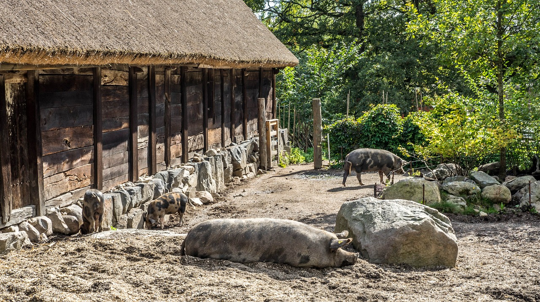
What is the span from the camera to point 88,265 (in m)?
5.07

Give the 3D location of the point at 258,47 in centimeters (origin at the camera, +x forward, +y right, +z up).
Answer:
(1270, -27, 249)

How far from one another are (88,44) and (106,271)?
105 inches

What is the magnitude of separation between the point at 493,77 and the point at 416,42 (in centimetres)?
1038

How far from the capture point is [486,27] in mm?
10156

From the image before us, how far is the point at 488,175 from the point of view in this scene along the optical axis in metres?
9.87

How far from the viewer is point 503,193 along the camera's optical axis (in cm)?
883

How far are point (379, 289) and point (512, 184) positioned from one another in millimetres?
5830

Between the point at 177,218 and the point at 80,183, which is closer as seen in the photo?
the point at 80,183

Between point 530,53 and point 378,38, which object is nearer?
point 530,53

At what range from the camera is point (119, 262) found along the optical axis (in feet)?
17.3

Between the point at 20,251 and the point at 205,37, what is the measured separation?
5455 mm

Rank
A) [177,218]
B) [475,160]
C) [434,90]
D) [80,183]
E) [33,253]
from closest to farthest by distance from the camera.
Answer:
[33,253], [80,183], [177,218], [475,160], [434,90]

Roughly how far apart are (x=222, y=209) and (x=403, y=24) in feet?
49.2

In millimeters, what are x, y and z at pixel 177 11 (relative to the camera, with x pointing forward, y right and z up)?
(10094, -1773, 2674)

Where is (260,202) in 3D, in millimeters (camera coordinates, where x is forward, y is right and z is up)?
(10188, -192, -1003)

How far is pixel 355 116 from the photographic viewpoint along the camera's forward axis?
22.6 metres

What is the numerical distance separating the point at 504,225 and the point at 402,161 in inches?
202

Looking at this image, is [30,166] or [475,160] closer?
[30,166]

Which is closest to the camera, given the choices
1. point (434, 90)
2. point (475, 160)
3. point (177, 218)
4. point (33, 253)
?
point (33, 253)

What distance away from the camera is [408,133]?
14914 millimetres

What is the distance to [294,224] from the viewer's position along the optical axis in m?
5.57

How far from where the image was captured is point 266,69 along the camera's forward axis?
15.5 metres
